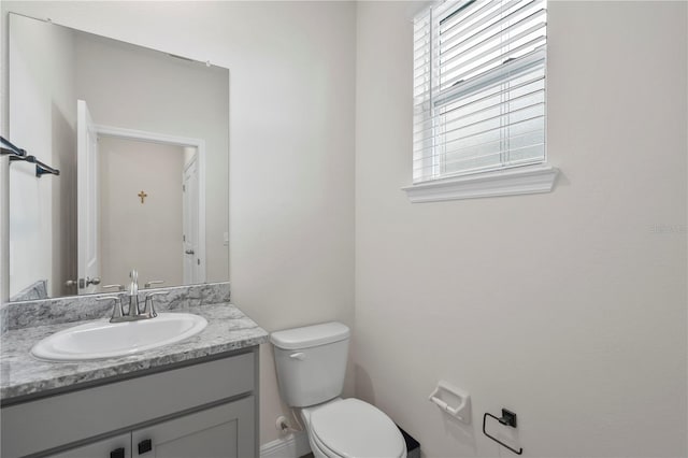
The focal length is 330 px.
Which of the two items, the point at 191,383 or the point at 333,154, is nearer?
the point at 191,383

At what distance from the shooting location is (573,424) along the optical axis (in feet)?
3.45

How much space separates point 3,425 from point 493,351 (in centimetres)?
149

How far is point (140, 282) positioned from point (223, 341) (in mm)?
616

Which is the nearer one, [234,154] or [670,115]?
[670,115]

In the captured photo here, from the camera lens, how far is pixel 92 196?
1.34 m

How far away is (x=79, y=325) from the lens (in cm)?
122

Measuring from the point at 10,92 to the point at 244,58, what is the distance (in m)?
0.91

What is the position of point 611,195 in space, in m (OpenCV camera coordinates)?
(0.77, -0.10, 0.95)

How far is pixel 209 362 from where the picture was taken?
3.47ft

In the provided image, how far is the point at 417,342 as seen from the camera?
1.61m

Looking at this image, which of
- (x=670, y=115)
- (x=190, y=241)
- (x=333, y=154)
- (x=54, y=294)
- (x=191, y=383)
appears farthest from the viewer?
(x=333, y=154)

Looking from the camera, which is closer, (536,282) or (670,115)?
(670,115)

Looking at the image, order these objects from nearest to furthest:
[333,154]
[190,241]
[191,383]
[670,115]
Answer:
1. [670,115]
2. [191,383]
3. [190,241]
4. [333,154]

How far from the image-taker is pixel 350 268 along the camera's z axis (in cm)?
203

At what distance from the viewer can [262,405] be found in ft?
5.62

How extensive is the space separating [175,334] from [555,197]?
1.44 m

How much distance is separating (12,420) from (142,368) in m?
0.28

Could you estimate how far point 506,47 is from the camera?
1284 mm

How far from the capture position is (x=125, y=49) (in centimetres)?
137

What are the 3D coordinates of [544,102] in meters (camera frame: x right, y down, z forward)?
(0.68, -0.43, 1.12)

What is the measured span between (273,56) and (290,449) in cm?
210

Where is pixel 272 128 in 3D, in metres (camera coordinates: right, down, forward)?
(-0.37, -0.53, 1.72)
